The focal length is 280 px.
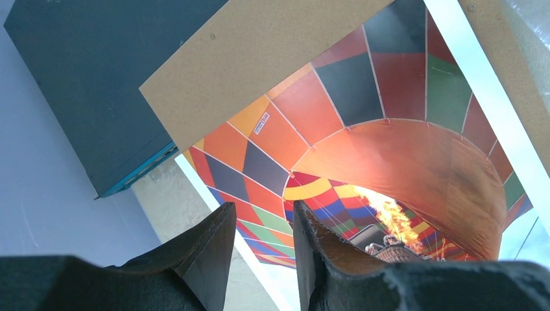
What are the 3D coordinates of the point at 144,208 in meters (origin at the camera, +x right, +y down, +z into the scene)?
(-0.212, 0.080, 0.437)

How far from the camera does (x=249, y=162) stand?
0.291 metres

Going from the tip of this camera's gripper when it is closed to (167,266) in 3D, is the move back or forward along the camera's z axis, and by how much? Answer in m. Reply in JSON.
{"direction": "back", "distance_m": 0.085}

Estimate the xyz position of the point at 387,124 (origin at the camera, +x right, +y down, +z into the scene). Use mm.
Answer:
(89, -28, 229)

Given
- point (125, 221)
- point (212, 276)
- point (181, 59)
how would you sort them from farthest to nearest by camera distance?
point (125, 221) → point (181, 59) → point (212, 276)

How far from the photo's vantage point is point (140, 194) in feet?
1.415

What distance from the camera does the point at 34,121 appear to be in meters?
0.406

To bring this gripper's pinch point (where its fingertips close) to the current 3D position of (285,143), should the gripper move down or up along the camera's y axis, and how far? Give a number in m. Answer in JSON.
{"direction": "up", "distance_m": 0.039}

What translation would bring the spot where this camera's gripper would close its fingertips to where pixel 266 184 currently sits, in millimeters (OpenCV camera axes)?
(-6, 3, 145)

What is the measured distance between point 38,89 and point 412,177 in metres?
0.532

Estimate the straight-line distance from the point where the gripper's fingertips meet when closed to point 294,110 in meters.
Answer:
0.127

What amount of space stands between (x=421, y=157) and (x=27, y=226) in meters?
0.466

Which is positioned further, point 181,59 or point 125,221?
point 125,221

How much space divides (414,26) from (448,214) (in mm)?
156

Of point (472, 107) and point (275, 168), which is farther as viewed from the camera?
point (275, 168)

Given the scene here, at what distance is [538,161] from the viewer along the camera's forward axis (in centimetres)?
20.0

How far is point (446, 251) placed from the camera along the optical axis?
0.249 m

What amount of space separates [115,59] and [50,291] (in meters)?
0.363

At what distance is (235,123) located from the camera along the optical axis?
0.918 feet

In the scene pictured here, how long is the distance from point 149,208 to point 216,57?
11.13 inches

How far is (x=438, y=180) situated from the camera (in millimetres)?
231

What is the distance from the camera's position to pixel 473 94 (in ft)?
0.651

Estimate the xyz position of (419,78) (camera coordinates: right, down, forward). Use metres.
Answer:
(0.106, -0.060, 0.208)

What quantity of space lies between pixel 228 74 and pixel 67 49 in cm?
25.2

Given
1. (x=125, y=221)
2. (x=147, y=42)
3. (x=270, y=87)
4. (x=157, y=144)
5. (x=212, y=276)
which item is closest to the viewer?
(x=212, y=276)

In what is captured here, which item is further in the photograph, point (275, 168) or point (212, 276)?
point (275, 168)

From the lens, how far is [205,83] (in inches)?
10.85
